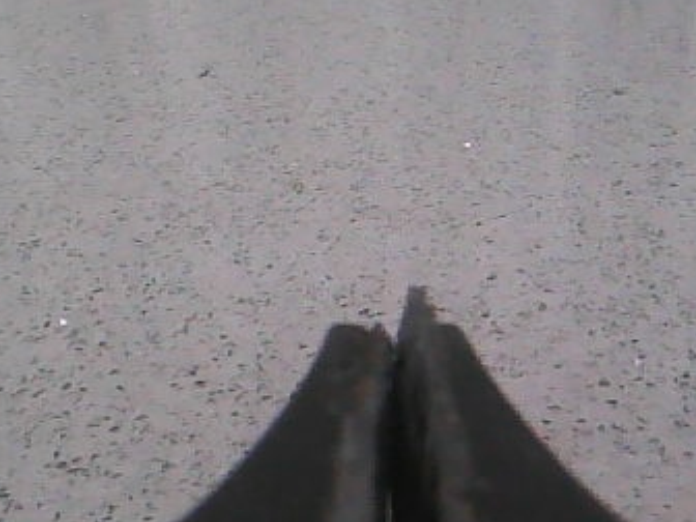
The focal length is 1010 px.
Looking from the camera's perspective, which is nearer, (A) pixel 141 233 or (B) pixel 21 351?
(B) pixel 21 351

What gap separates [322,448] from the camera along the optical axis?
9.0 cm

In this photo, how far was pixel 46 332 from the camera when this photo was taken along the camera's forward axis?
279mm

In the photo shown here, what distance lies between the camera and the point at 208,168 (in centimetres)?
36.4

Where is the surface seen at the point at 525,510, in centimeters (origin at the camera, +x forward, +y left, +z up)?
(8.0, -1.4, -1.9)

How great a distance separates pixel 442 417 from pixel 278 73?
370 mm

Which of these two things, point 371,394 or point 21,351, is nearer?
point 371,394

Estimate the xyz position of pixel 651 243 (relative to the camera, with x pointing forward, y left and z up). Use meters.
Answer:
(0.309, -0.093, 0.005)

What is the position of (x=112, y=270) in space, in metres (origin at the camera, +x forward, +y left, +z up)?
(0.305, 0.069, -0.002)

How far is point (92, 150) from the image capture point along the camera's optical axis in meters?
0.38

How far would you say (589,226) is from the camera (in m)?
0.32

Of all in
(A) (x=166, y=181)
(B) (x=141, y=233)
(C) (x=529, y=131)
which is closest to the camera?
(B) (x=141, y=233)

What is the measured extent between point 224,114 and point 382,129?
0.07 m

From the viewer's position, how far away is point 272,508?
0.08 meters

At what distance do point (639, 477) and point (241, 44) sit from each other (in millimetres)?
325

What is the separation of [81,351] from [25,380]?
1.6 cm

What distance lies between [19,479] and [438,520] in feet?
0.55

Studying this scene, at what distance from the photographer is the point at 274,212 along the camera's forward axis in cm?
33.3

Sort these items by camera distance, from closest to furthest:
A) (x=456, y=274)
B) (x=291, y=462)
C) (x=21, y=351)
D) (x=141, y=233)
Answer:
(x=291, y=462) → (x=21, y=351) → (x=456, y=274) → (x=141, y=233)

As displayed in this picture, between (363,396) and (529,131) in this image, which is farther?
(529,131)

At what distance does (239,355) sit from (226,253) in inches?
2.07

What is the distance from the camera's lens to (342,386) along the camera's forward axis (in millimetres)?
103

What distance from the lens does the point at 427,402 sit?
0.10 m
